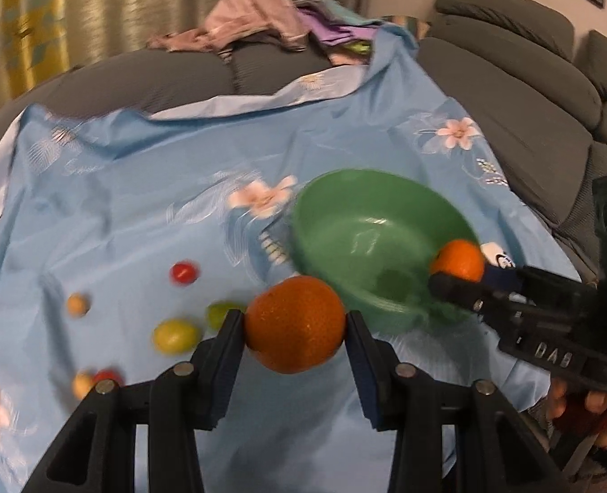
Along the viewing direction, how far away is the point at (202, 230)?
About 325 mm
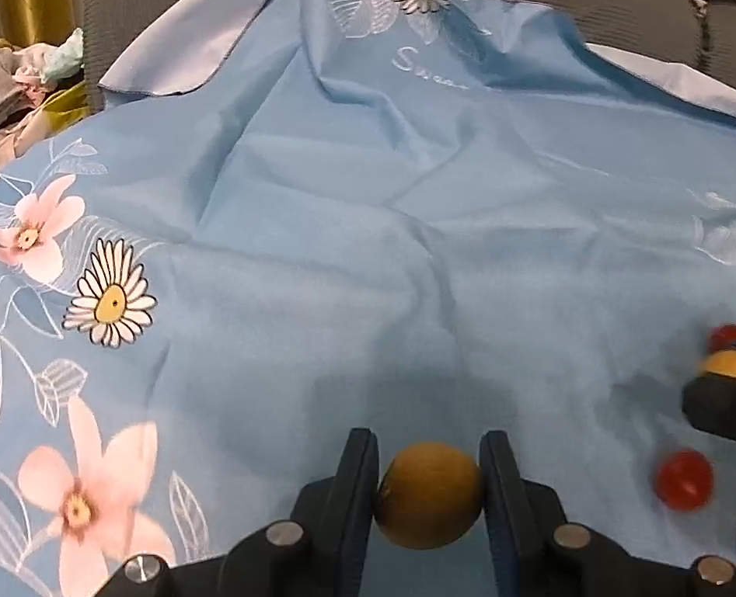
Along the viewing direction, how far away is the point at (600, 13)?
About 430 mm
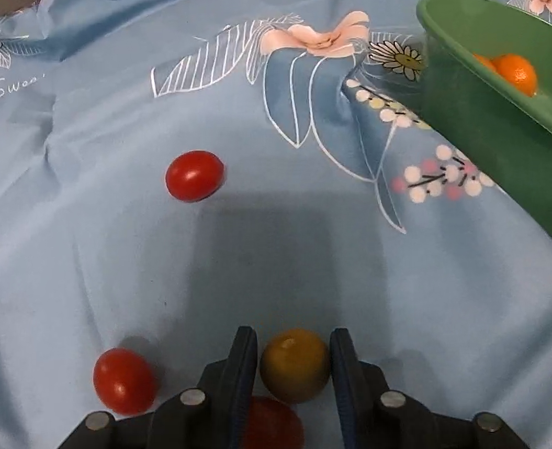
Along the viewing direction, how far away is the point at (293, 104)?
About 184 mm
